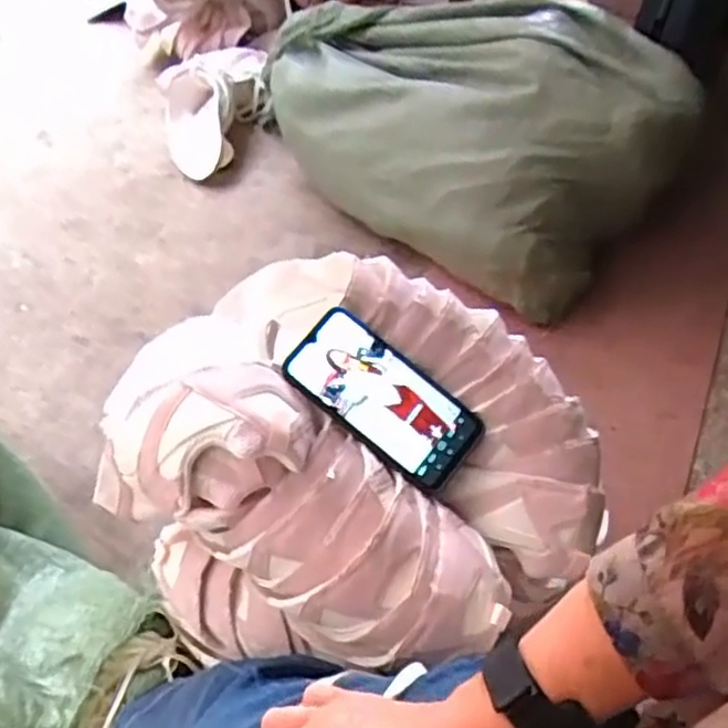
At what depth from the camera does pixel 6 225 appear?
57.82 inches

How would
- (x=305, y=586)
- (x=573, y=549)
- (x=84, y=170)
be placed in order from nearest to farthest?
1. (x=305, y=586)
2. (x=573, y=549)
3. (x=84, y=170)

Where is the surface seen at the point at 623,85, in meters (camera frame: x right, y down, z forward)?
(0.393, -0.420, 1.121)

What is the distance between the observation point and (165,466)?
54.7 centimetres

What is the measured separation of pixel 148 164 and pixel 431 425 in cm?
120.0

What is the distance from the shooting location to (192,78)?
5.158 ft

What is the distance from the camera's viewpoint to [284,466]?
552mm

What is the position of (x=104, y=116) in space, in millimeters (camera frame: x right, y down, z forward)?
(-583, -555, 1700)

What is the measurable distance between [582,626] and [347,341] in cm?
33.8

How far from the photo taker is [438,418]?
24.16 inches

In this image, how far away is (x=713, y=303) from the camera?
1.335 m

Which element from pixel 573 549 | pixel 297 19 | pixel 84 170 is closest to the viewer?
pixel 573 549

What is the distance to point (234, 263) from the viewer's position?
1.389 meters

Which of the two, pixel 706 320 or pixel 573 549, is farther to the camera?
pixel 706 320

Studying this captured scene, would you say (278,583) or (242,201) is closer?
(278,583)

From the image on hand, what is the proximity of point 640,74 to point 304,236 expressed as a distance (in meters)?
0.648

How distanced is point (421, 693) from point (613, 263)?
0.988 metres

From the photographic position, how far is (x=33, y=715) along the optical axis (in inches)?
27.79

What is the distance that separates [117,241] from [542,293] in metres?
0.810

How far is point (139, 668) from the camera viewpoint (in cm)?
75.4

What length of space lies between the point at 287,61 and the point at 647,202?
2.219 feet

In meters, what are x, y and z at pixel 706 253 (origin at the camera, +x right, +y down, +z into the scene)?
(0.633, -0.204, 1.352)

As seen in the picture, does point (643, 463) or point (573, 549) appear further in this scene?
point (643, 463)
